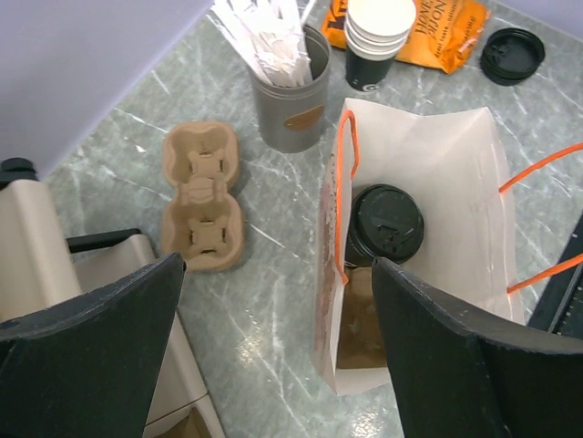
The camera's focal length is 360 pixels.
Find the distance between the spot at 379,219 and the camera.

The depth is 375 millimeters.

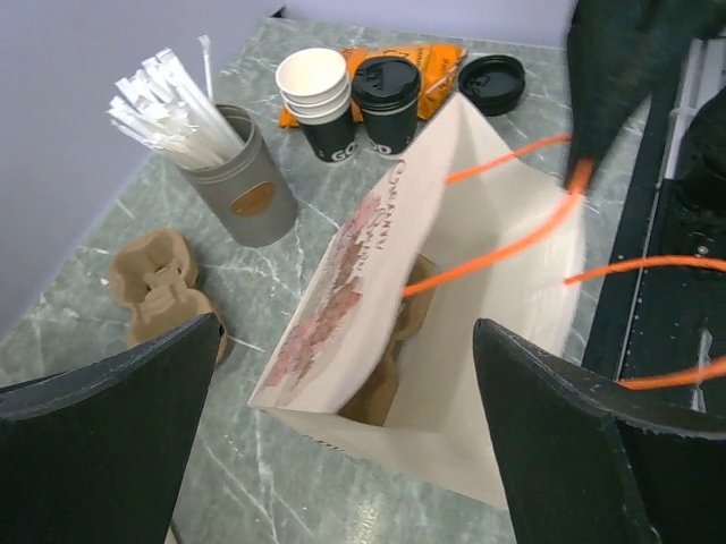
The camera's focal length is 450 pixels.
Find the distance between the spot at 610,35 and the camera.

The depth is 150 millimeters.

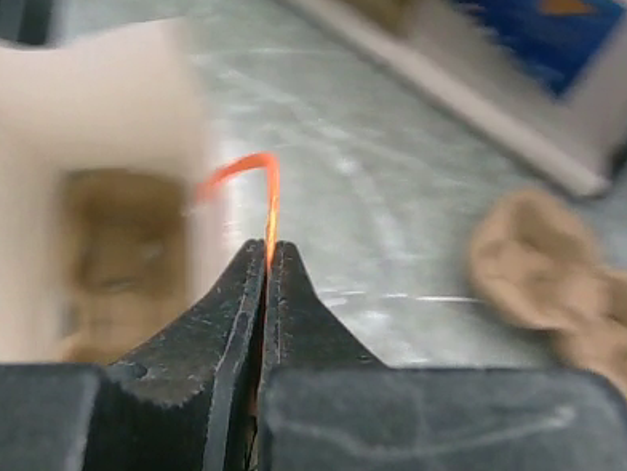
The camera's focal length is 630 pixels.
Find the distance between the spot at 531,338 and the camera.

The depth is 590 millimeters.

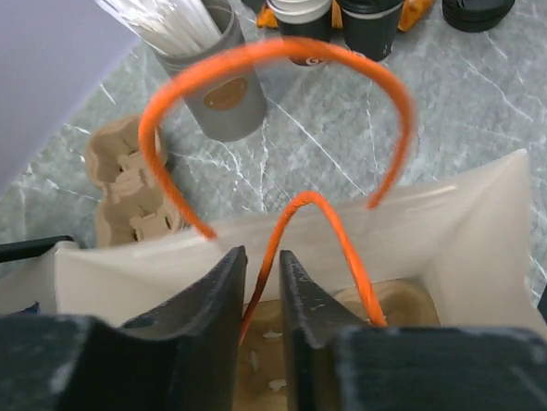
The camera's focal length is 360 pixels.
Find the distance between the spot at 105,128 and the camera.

The depth is 502 millimeters.

